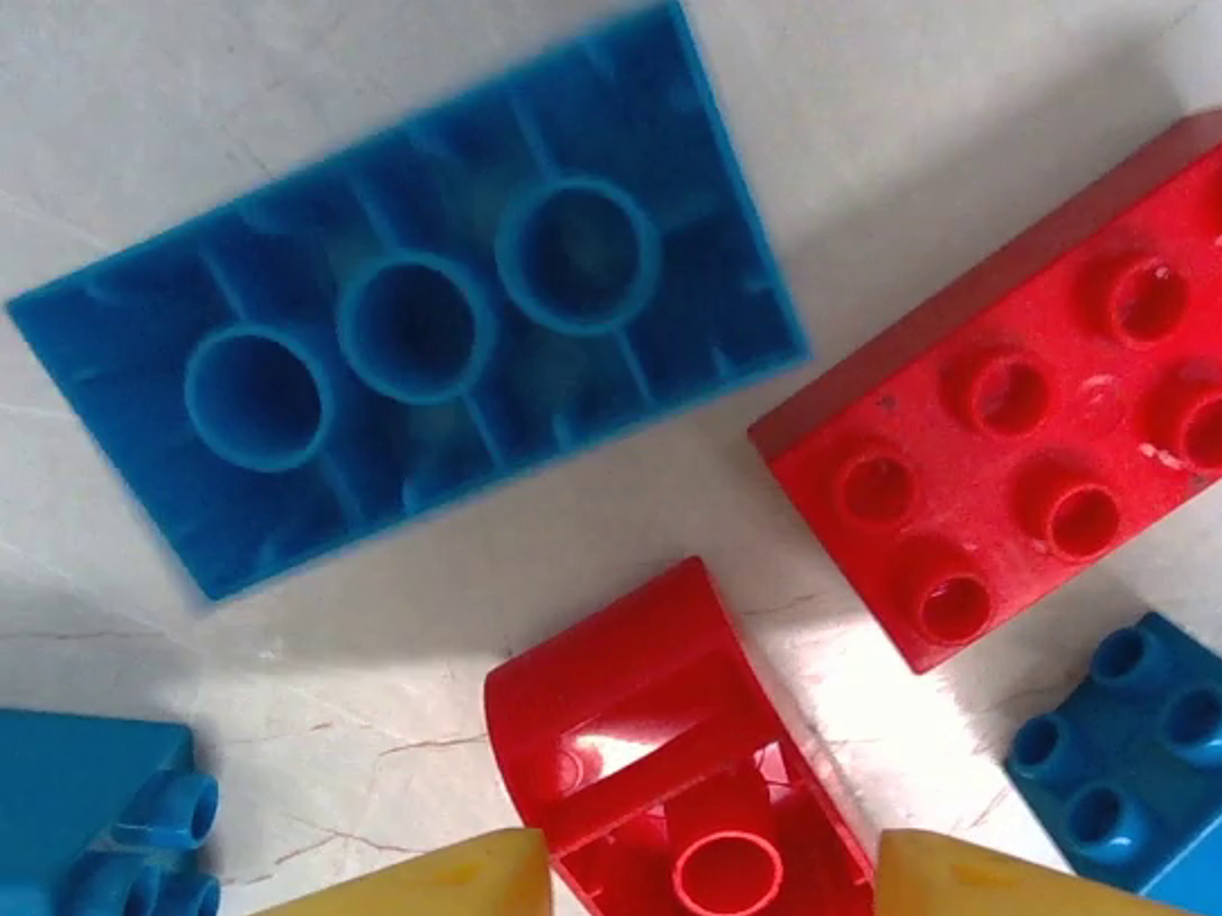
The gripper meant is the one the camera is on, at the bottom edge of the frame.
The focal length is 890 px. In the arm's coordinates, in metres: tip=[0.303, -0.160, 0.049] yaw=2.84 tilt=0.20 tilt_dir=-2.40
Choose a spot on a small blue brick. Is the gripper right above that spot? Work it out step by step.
Small blue brick: at (1182, 786)
Spot straight below the gripper: (703, 814)
Error right in the picture ≈ 0.054 m
Error up in the picture ≈ 0.004 m
Picture right, in the arm's axes = (cos(yaw), sin(yaw)) = (cos(2.84), sin(2.84)) = (-0.955, 0.297)
Picture up, in the arm's axes = (-sin(yaw), cos(yaw)) = (-0.297, -0.955)
Move = error right · picture right + error up · picture up = 0.054 · (-0.955, 0.297) + 0.004 · (-0.297, -0.955) = (-0.053, 0.012) m
New position = tip + move = (0.303, -0.160) + (-0.053, 0.012) = (0.250, -0.148) m
Length of the move = √((-0.053)² + 0.012²) = 0.054 m
Lined up (within 0.02 m)? 0.054 ≥ 0.02, so no
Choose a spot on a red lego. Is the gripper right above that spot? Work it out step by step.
Red lego: at (1198, 302)
Spot straight below the gripper: (703, 814)
Error right in the picture ≈ 0.050 m
Error up in the picture ≈ 0.058 m
Picture right, in the arm's axes = (cos(yaw), sin(yaw)) = (cos(2.84), sin(2.84)) = (-0.955, 0.297)
Picture up, in the arm's axes = (-sin(yaw), cos(yaw)) = (-0.297, -0.955)
Move = error right · picture right + error up · picture up = 0.050 · (-0.955, 0.297) + 0.058 · (-0.297, -0.955) = (-0.065, -0.041) m
New position = tip + move = (0.303, -0.160) + (-0.065, -0.041) = (0.238, -0.201) m
Length of the move = √((-0.065)² + (-0.041)²) = 0.077 m
Lined up (within 0.02 m)? 0.077 ≥ 0.02, so no
